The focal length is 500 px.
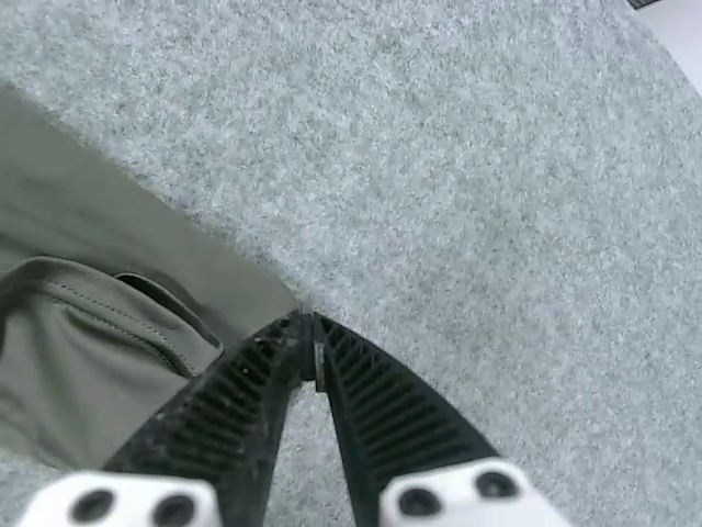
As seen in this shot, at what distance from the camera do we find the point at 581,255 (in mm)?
321

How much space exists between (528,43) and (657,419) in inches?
10.63

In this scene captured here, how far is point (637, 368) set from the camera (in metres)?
0.341

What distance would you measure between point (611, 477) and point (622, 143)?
0.223m

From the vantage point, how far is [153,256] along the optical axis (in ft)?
0.751

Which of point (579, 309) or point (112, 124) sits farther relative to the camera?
point (579, 309)

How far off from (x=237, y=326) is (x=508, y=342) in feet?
0.542

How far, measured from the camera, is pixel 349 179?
26.2 cm

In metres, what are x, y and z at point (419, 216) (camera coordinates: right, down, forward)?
(0.042, -0.022, 0.279)

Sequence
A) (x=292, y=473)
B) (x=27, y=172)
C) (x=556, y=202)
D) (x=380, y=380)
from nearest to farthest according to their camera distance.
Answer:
1. (x=380, y=380)
2. (x=27, y=172)
3. (x=292, y=473)
4. (x=556, y=202)

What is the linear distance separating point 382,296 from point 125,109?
0.156m

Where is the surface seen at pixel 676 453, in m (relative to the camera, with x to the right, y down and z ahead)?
(0.238, 0.142, 0.357)

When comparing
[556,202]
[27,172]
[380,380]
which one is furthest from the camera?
[556,202]

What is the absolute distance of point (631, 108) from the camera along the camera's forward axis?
0.328m

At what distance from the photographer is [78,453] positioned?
0.220 metres

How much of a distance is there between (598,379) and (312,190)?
0.229 m

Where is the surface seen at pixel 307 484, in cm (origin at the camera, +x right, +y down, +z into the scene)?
(-1.9, 12.0, 26.2)

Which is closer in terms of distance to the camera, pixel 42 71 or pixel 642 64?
pixel 42 71

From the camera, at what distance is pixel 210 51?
0.236 metres

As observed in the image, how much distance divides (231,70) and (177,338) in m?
0.130

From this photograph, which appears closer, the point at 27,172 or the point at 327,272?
the point at 27,172

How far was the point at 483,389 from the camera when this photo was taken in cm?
30.0

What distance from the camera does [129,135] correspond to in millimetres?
226
